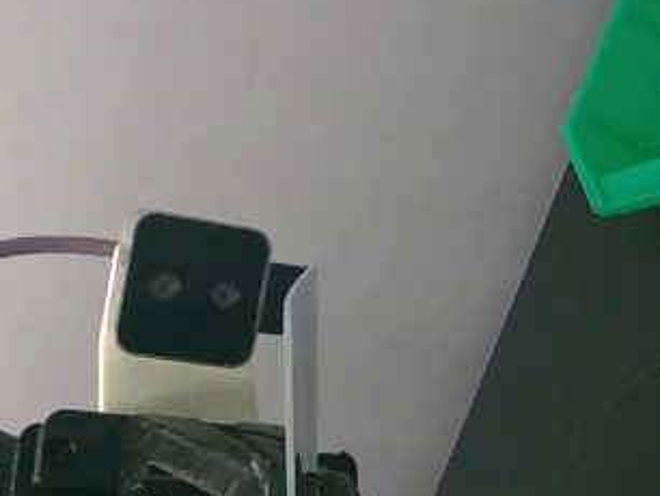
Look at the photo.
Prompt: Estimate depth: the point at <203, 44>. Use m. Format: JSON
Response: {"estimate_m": 0.720}

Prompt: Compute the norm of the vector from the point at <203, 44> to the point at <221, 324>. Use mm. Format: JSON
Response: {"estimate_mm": 521}

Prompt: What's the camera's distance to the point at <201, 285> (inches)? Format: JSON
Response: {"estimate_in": 9.6}

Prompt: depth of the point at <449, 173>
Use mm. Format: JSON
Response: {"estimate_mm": 784}

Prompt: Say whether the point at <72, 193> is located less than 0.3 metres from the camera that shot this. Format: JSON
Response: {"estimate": false}

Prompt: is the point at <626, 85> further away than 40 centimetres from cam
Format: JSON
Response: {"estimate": true}

